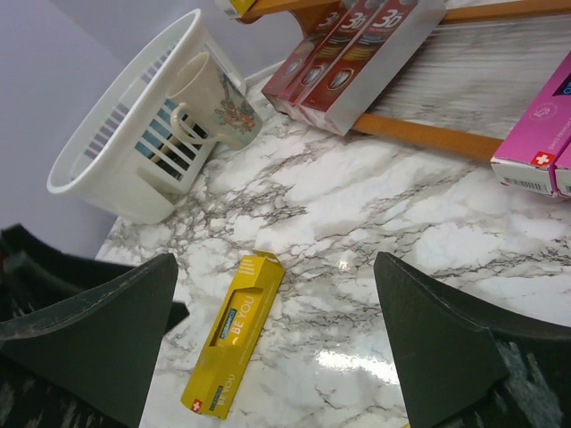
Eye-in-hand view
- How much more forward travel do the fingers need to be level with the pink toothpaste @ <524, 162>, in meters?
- About 0.091 meters
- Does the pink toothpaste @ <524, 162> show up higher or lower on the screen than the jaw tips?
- Higher
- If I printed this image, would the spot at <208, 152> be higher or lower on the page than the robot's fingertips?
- Higher
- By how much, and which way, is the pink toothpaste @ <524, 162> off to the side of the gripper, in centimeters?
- Right by 16.1 centimeters
